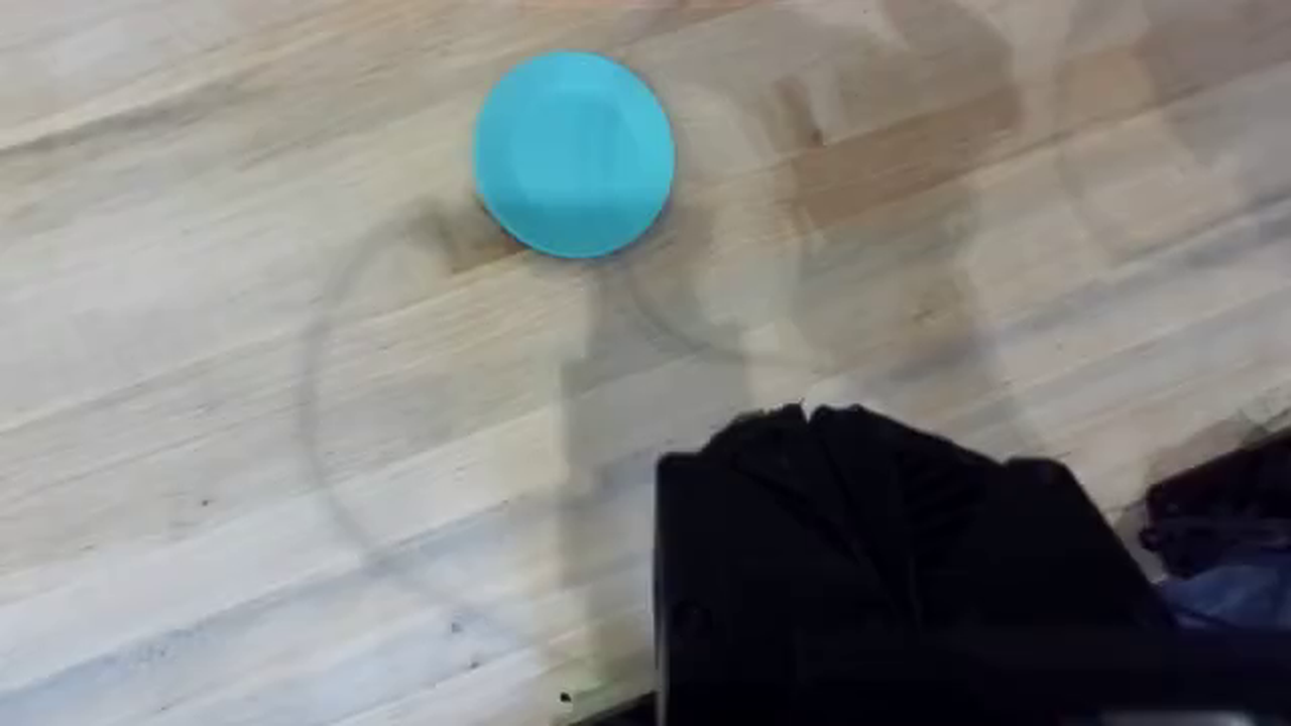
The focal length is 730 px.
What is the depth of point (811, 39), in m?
0.441
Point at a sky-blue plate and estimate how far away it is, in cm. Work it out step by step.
Position in the image: (575, 154)
Edges: (574, 53), (574, 257)
Size in pixels = 257 − 53 = 204 px
Actual size ≈ 11.4 cm
Distance from the camera = focal length × actual size / size in pixels = 730 × 11.4 / 204 = 40.8 cm
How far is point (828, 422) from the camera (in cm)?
18.0
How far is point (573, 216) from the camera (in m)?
0.429
